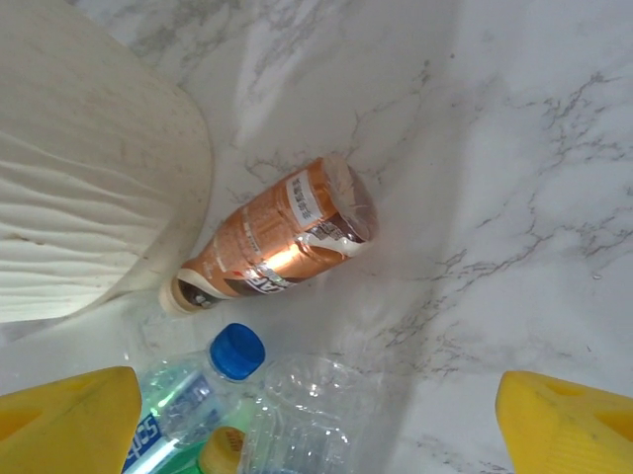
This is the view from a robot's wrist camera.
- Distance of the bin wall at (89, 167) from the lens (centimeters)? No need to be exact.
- Maybe 22 cm.
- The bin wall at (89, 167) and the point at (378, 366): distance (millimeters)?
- Somewhere around 202 mm.
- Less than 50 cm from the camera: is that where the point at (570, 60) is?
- yes
